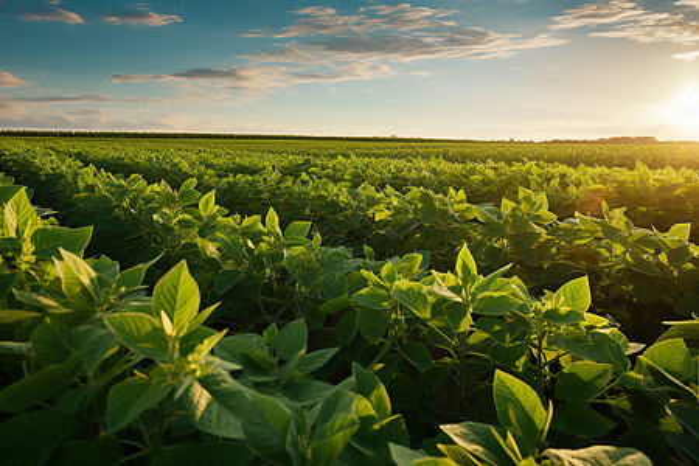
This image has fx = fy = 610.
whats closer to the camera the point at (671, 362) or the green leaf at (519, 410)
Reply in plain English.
The green leaf at (519, 410) is nearer.
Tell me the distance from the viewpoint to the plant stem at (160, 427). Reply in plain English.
About 24.9 in.
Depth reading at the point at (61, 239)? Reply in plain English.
Depth: 34.4 in.
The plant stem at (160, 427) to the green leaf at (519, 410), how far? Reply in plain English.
Just about 15.2 in.
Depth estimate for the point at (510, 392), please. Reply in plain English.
Close to 26.9 in.
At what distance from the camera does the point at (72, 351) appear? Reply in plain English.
The camera is 25.1 in from the point at (72, 351).
